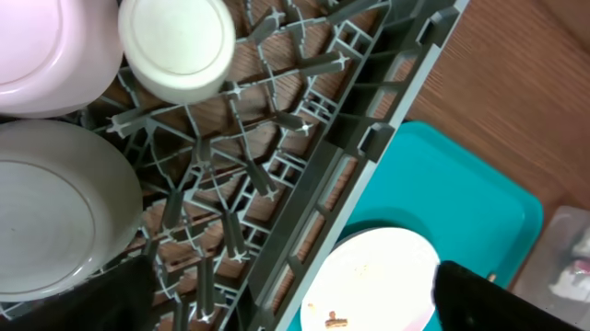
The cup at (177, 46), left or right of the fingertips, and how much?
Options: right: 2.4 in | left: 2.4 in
left: 2.4 in
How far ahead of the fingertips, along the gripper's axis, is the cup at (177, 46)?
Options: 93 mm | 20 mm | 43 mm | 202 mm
93 mm
